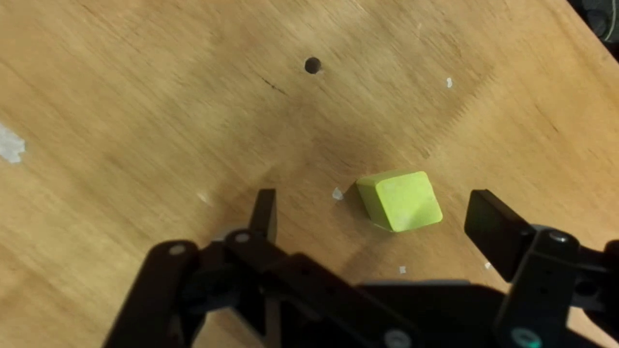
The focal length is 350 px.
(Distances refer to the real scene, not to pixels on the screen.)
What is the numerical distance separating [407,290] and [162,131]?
165mm

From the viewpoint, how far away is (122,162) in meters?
0.198

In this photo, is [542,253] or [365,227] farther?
[365,227]

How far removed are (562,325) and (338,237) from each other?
0.495ft

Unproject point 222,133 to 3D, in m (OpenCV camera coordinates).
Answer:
(-0.052, -0.025, 0.209)

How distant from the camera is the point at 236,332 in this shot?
20.7 centimetres

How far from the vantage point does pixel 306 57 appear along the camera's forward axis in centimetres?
21.7

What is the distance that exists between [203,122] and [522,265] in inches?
6.79

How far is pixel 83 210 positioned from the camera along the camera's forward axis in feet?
0.636

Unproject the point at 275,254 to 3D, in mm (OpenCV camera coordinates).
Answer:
(-10, 23, 104)

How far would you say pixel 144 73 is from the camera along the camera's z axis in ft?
0.662

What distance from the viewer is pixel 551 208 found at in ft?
0.797

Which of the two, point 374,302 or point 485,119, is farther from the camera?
point 485,119

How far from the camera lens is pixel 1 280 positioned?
18.7 cm

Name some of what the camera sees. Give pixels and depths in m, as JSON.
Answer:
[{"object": "block", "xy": [408, 202], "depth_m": 0.183}]

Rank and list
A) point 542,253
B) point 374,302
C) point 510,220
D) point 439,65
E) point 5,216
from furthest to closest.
point 439,65, point 5,216, point 510,220, point 542,253, point 374,302

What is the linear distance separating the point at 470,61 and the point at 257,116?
0.143 m

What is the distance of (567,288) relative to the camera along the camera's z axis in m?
0.085
